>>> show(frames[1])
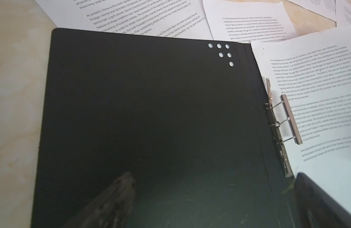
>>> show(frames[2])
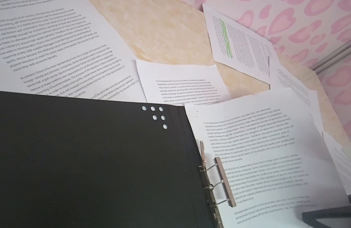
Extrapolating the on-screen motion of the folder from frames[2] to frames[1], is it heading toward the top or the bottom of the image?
the top

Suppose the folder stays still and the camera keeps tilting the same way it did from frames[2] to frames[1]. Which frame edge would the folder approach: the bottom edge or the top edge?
the top edge

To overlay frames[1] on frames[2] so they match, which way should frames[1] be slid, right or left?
left

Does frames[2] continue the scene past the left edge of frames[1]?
no

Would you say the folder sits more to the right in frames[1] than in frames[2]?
yes

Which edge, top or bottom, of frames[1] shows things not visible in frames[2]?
bottom

